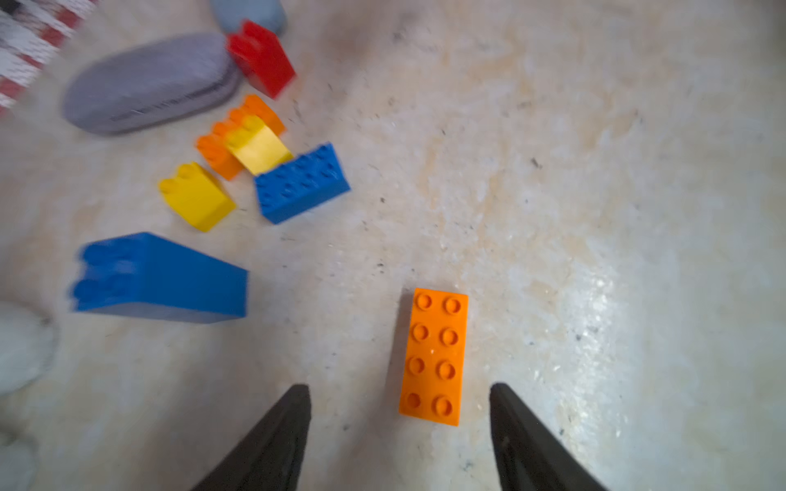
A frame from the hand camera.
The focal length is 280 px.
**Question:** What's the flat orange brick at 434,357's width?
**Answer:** Something like 3.1 cm.

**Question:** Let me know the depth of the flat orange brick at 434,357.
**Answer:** 14.9 cm.

